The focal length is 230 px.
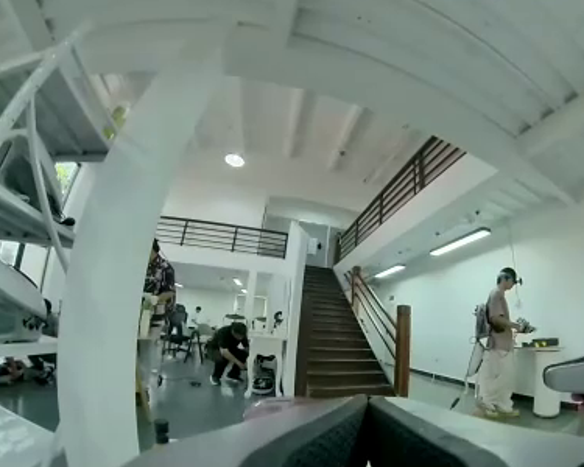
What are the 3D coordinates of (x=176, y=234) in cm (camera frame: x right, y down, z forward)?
(-337.0, -5.9, 700.5)

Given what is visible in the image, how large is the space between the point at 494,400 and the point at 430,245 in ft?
9.63

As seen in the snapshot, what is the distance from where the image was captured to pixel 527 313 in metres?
1.82

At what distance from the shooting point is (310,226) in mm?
8607

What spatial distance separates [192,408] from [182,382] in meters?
1.11

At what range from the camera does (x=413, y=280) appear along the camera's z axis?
4.57 m

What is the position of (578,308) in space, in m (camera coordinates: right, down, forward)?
(2.932, 0.635, 1.189)

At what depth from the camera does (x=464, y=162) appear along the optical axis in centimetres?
209.9

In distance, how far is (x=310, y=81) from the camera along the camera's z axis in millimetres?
1443

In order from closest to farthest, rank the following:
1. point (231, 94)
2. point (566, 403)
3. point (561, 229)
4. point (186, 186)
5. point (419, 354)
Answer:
point (566, 403) → point (561, 229) → point (419, 354) → point (231, 94) → point (186, 186)

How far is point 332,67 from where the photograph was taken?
1390 mm

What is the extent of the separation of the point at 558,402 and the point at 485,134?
8.881 ft

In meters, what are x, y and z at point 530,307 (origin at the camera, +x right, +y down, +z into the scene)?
(2.862, 0.788, 1.806)

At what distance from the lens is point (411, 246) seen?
3.94 metres

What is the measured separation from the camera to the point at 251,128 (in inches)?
281.78

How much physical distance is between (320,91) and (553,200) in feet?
9.83

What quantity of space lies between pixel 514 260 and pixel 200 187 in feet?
26.40

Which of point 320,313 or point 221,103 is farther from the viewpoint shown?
point 221,103

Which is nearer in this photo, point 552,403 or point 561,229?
point 552,403

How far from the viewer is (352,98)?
147.7 cm

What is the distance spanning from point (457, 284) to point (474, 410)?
219.3 centimetres

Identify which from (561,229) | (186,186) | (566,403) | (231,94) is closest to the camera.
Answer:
(566,403)

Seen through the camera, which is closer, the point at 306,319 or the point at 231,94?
the point at 306,319
